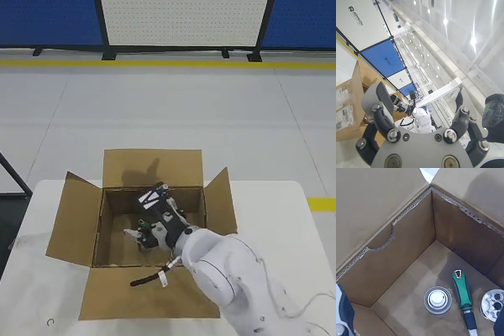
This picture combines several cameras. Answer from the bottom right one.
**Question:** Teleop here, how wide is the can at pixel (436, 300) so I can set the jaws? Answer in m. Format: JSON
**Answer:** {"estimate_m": 0.056}

